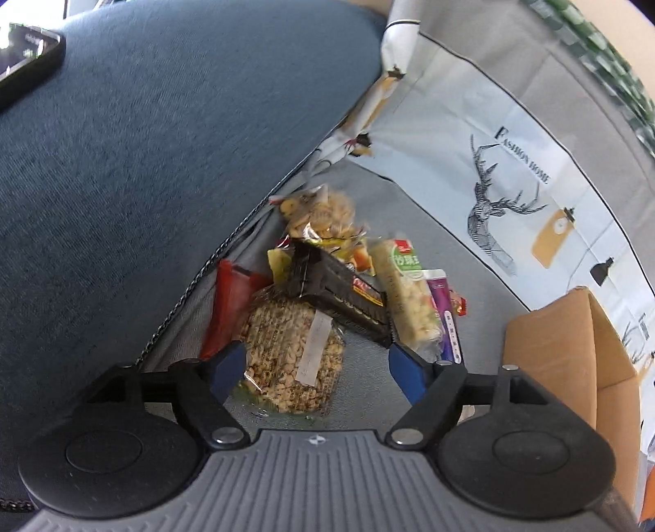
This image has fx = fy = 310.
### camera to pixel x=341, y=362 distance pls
roughly 21.7cm

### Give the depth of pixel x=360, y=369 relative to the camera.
roughly 24.1cm

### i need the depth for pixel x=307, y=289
roughly 20.1cm

